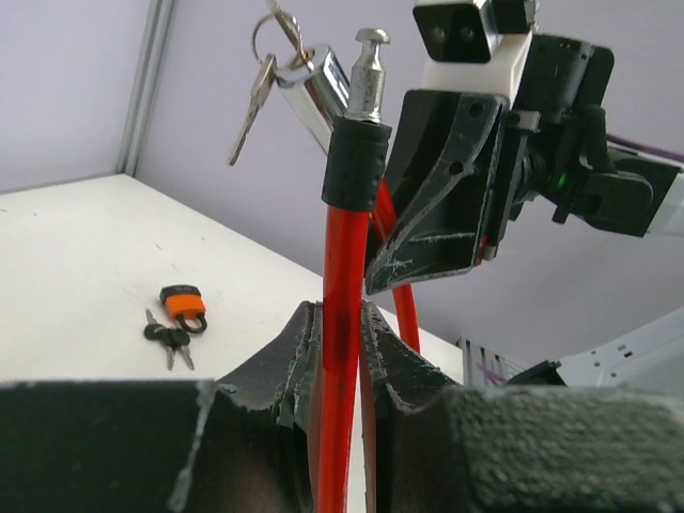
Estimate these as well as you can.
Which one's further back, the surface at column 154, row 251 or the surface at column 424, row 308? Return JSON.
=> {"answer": "surface at column 424, row 308"}
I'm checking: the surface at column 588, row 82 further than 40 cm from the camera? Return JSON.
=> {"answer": false}
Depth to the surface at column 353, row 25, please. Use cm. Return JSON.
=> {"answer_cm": 65.5}
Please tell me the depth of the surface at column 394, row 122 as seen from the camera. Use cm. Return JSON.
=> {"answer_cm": 68.4}
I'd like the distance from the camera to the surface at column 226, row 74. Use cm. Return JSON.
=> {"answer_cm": 72.8}
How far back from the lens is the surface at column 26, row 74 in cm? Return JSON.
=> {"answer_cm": 56.1}
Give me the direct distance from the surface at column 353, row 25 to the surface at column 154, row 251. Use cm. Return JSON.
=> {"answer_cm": 46.3}
